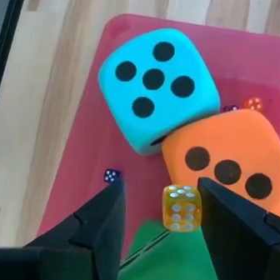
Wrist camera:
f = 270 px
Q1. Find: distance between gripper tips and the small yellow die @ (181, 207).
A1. 1.3 cm

